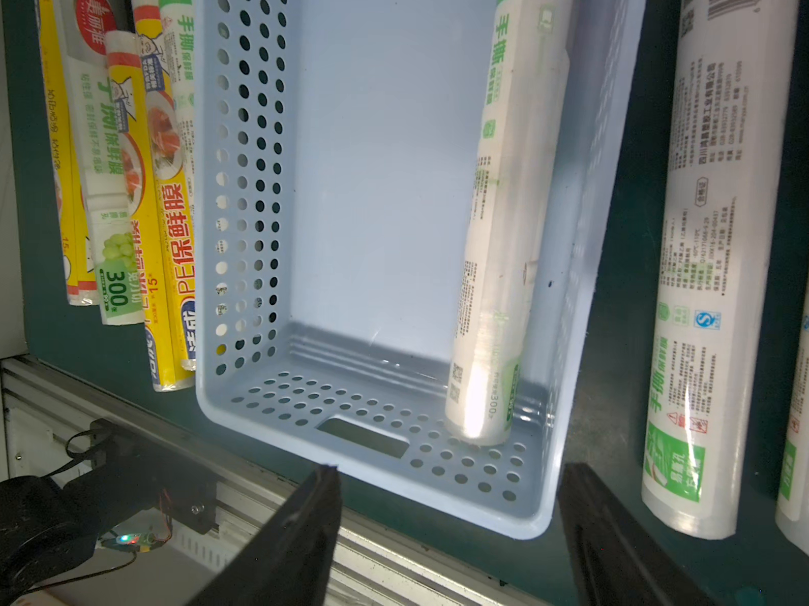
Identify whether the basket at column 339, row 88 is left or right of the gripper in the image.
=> left
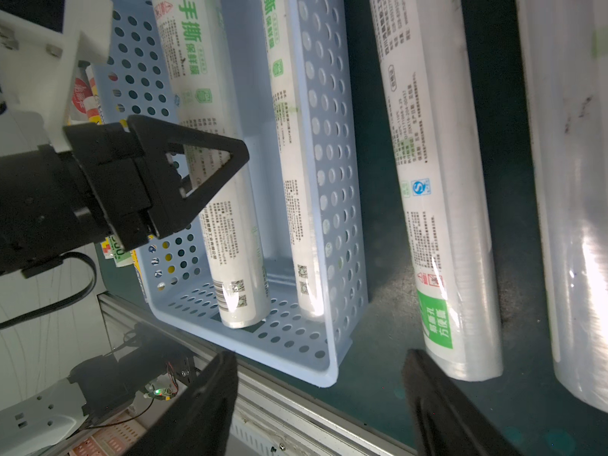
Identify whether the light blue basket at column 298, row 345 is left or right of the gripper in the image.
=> left
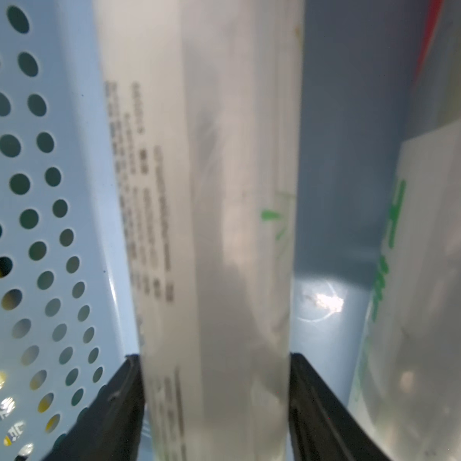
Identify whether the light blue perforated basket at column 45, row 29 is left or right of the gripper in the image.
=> left
